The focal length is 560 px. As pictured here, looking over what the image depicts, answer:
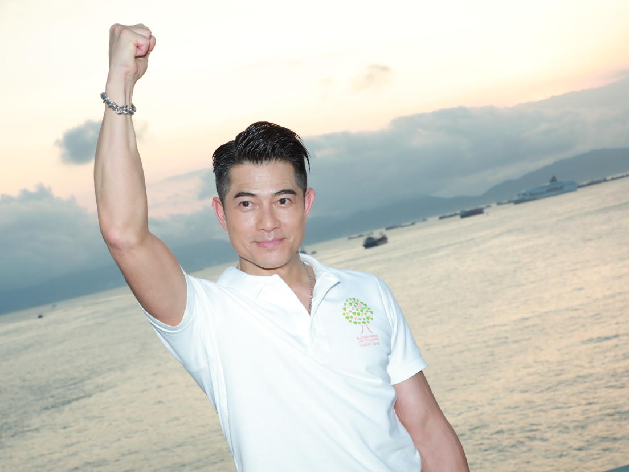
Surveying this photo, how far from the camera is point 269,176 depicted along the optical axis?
2048 mm

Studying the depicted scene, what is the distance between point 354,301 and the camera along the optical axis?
6.76 feet

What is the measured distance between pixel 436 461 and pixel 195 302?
112 centimetres

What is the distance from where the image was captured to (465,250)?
60.7m

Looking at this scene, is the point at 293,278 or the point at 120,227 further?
the point at 293,278

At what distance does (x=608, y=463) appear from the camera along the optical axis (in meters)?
11.2

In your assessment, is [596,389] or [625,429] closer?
[625,429]

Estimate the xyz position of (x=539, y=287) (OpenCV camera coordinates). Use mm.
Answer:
(12487, 2860, 31404)

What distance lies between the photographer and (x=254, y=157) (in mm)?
2047

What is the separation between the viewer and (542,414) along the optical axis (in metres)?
14.2

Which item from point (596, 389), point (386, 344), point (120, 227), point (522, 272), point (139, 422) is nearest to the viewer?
point (120, 227)

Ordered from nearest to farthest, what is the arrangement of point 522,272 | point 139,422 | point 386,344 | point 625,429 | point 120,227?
point 120,227, point 386,344, point 625,429, point 139,422, point 522,272

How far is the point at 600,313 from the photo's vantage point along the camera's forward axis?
870 inches

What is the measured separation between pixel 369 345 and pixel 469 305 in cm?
3016

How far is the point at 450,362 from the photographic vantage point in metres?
20.4

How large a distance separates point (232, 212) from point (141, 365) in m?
32.1

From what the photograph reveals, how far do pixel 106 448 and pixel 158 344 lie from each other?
22731 millimetres

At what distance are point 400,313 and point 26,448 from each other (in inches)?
894

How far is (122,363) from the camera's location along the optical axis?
33.8 meters

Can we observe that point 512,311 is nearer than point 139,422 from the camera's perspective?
No

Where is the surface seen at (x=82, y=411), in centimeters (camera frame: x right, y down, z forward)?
(-998, 754, 2397)

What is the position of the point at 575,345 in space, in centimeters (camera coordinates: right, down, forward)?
(880, 368, 1912)

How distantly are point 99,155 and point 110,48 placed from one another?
0.36m
